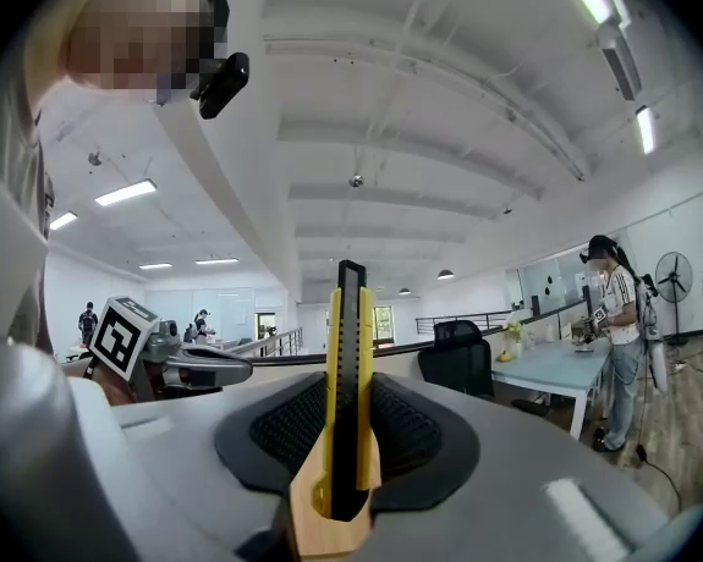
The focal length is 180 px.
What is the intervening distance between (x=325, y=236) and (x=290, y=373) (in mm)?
4338

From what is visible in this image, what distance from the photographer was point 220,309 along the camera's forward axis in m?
4.949

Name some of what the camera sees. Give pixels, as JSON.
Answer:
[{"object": "utility knife", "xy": [344, 370]}]

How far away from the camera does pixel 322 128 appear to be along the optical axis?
6.835 feet

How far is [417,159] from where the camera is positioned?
278.1 centimetres

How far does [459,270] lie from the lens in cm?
591.5

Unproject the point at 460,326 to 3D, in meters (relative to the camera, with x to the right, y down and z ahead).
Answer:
(0.688, 0.287, 1.044)

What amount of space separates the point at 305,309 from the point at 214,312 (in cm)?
310.6

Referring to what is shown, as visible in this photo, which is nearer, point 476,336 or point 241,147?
point 476,336

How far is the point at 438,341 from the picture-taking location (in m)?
1.004

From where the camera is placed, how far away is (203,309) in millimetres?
4802

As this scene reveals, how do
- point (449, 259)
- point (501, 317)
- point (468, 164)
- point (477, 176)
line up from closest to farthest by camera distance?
1. point (468, 164)
2. point (477, 176)
3. point (501, 317)
4. point (449, 259)

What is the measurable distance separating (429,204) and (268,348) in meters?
4.479

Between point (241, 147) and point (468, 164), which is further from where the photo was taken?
point (468, 164)

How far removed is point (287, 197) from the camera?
134.06 inches

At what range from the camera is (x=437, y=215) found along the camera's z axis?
4577 millimetres

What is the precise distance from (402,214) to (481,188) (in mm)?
1972

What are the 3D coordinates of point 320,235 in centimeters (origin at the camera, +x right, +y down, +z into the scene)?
(-82.2, -123.8, 486.7)
